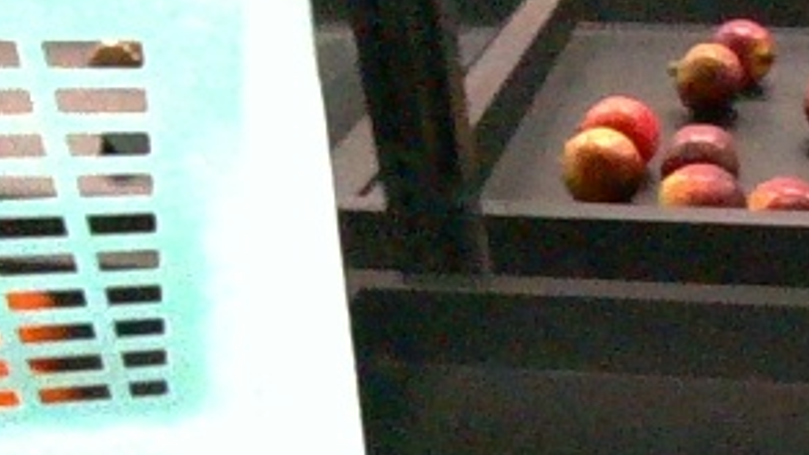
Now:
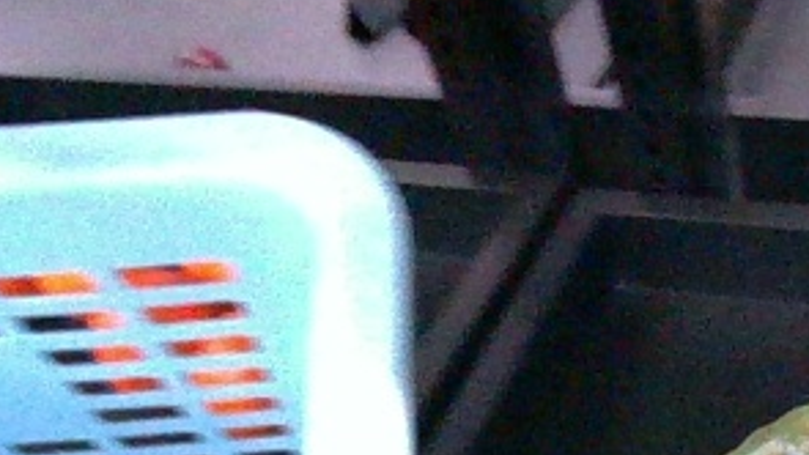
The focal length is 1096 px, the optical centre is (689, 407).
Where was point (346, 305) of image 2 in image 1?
[271, 43]
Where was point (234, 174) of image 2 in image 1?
out of view
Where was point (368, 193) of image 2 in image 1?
out of view
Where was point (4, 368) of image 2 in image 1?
out of view
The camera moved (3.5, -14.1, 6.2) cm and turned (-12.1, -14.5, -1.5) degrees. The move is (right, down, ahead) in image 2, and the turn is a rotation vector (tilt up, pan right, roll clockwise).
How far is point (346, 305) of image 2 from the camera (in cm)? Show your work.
In image 1: (271, 43)
Lens distortion: small
With the camera's turn undone = (271, 43) rotated by (12.1, 14.5, 1.5) degrees = (555, -213)
Disparity in y = -213 - 305 = -518 px
Pixels from centre = -213 - 407 = -620 px
Depth = (focal length · move down - pixels from centre · move ahead) / disparity = (1096 · (-14.1) - (-620) · 6.2) / (-518) = (-15453.6 - (-3844)) / (-518) = -11609.6 / (-518) = 22.4 cm
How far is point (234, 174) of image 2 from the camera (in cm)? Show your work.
In image 1: out of view, so can't triangulate
Depth ≈ 23.4 cm
